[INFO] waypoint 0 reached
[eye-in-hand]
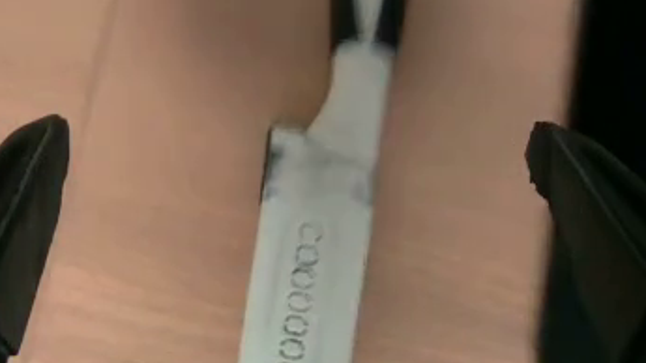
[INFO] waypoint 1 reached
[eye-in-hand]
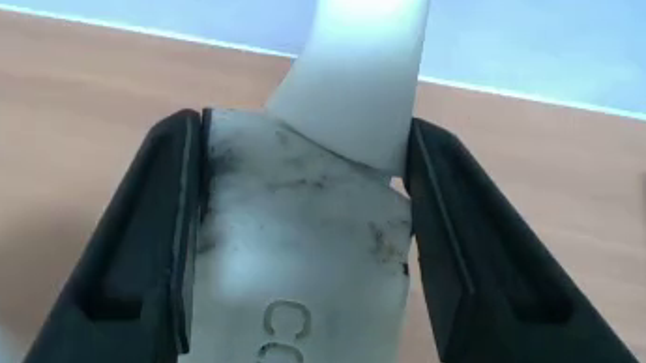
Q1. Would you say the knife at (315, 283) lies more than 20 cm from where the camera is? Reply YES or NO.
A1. NO

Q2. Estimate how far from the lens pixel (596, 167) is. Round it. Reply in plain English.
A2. Maybe 57 cm.

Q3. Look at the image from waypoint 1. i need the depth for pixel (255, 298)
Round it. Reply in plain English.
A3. About 11 cm from the camera.

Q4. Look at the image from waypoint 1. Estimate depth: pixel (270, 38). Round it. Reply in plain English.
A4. Roughly 59 cm from the viewpoint.

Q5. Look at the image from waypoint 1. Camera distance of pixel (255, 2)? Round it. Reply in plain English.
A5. Looks like 57 cm.

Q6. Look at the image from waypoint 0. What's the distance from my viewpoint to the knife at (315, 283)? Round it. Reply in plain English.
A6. It's 24 cm away.

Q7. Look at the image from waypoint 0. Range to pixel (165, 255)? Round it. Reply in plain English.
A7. Pixel (165, 255) sits about 25 cm away.

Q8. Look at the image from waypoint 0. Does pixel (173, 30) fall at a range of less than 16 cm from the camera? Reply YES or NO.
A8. NO

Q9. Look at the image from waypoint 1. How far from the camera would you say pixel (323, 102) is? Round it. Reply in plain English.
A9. 12 cm.

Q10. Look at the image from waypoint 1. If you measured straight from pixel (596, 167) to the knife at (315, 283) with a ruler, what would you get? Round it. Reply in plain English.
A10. ~52 cm

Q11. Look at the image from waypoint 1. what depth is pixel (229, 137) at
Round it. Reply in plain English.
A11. Looks like 12 cm.

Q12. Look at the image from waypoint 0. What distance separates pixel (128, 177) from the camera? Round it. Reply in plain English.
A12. 26 cm or so.

